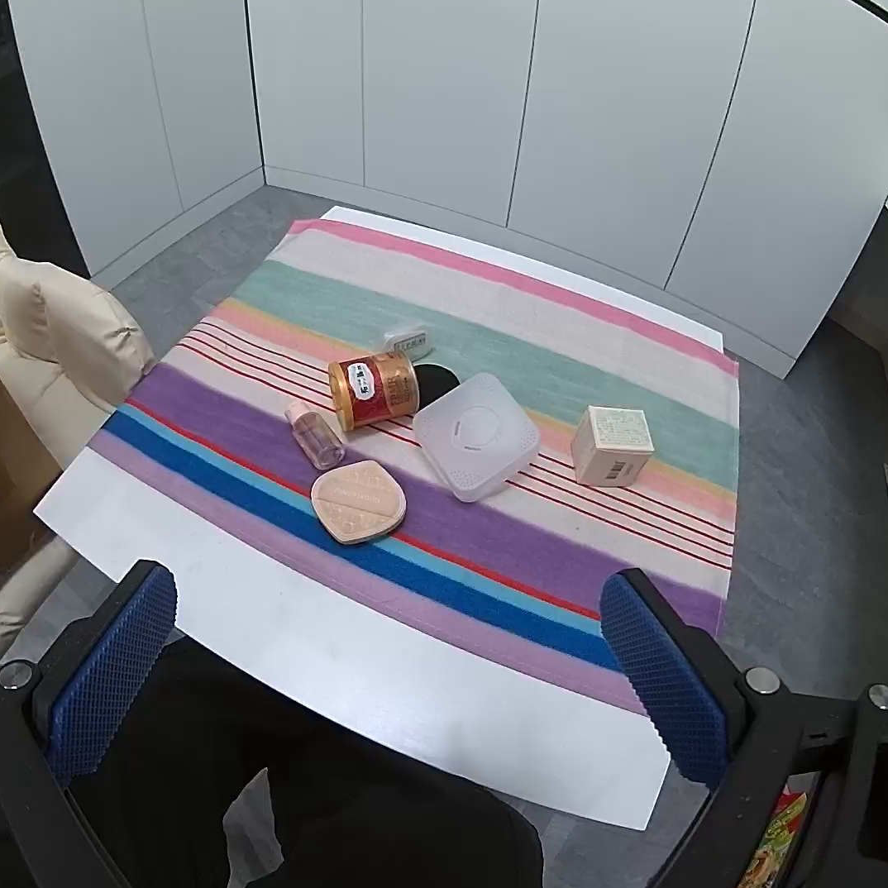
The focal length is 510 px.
Operator: Laying a cloth over one half of the frame, right or left, which half leaves the pink cap located at 297,412 covered?
Robot: Left.
Operator: If x runs from the photo's left edge rightward, is the yellow lid's x minus the small cream carton cube located at 613,441's x negative?
Robot: Yes.
Operator: If the small cream carton cube located at 613,441 slid into the yellow lid, which way would the yellow lid get knocked from the camera's view, left or right?
Robot: Left.
